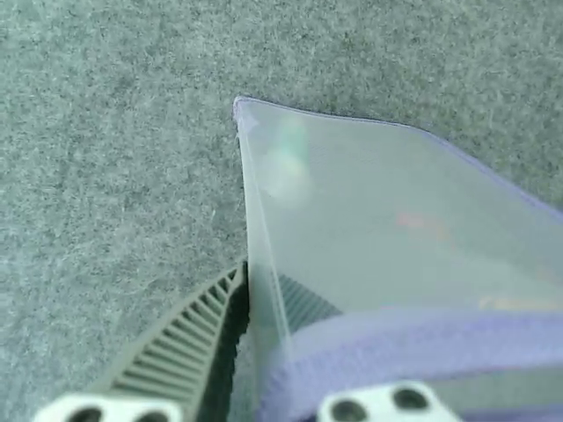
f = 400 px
Question: I'd like the distance from the camera to the pouch at (378,221). Round it. Write numbers in words.
Answer: Eight inches.

Question: I'd like the distance from the camera to pixel (381,161). Round it. Write numbers in words.
Answer: Nine inches.

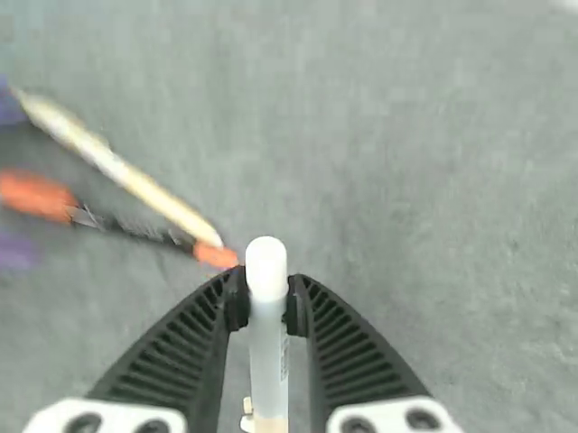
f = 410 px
Question: I'd like the distance from the camera to the white pen at (265,266). Round it. Write numbers in words.
Answer: Five inches.

Question: I'd like the distance from the camera to the orange-ended pen at (117,226). Round it. Write numbers in words.
Answer: Ten inches.

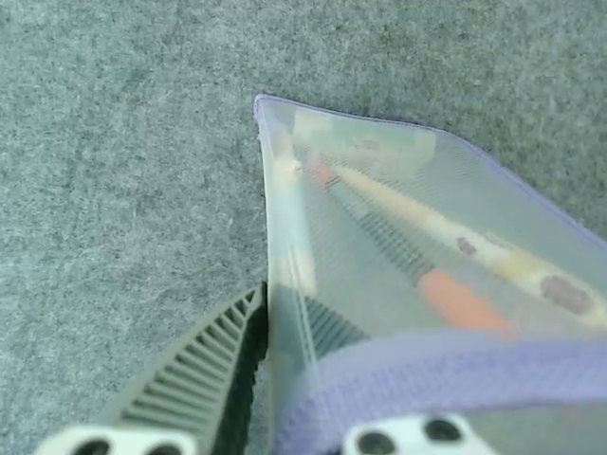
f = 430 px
Question: I'd like the distance from the camera to pixel (252,74). Round it. Write numbers in words.
Answer: Nine inches.

Question: I'd like the distance from the camera to pixel (432,194). Round it. Write numbers in words.
Answer: Eight inches.

